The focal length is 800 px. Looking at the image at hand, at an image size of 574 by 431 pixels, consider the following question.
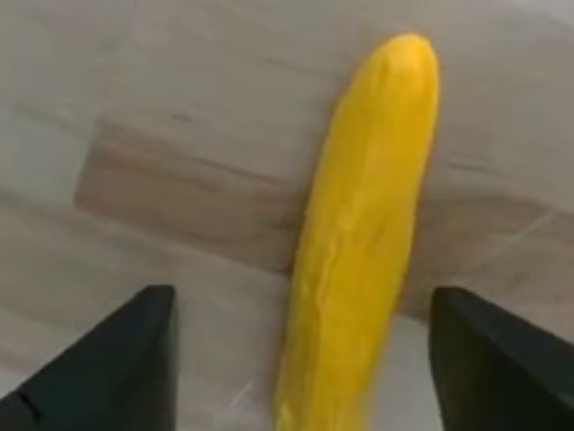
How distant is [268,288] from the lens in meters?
0.11

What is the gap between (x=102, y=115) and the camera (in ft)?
0.33

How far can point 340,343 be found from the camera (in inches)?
4.18

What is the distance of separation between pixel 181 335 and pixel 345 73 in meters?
0.04

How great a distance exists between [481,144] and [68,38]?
0.05 metres

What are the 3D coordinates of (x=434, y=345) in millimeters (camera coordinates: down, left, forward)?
(17, -19, 109)

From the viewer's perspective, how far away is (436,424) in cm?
12.1

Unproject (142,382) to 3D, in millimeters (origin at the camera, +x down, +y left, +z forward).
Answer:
(16, 14, 79)

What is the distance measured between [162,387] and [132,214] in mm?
27

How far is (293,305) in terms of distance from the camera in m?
0.11

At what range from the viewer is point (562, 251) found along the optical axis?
11.2 centimetres

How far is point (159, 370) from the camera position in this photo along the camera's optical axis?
0.283 feet

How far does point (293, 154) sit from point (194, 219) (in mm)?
16

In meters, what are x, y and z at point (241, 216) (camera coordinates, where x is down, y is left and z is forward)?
(0.000, 0.006, 0.108)

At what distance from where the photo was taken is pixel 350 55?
0.10 metres

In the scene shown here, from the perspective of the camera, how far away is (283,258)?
111 millimetres

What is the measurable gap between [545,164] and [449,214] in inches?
0.55

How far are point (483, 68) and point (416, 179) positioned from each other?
17mm
